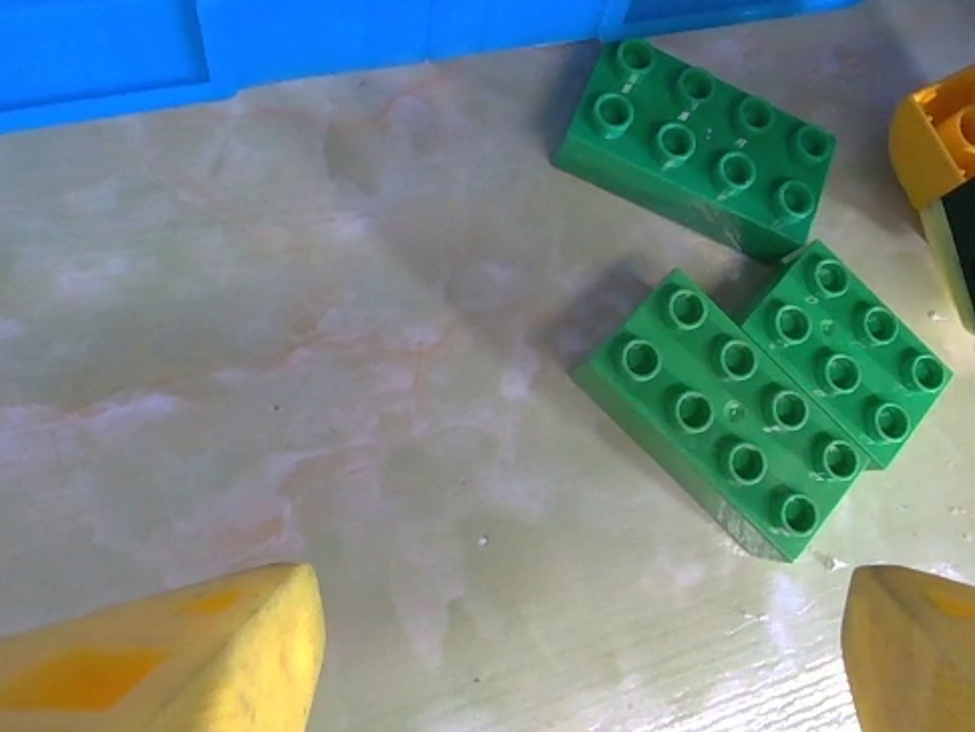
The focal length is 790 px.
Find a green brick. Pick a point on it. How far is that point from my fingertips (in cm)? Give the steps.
Where the fingertips would meet: at (582, 556), depth ≈ 9.5 cm
Green brick: at (664, 133), depth ≈ 18.6 cm
Forward = object depth - fingertip depth = 18.6 - 9.5 = 9.1 cm
Right of the fingertips ≈ 2.0 cm
Down from the fingertips ≈ -7.1 cm
Total distance = sqrt(forward^2 + right^2 + down^2) = sqrt(9.1^2 + 2.0^2 + (-7.1)^2) = 11.7 cm
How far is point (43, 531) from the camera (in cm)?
15.8
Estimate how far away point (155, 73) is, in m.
0.150
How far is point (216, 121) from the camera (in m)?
0.184
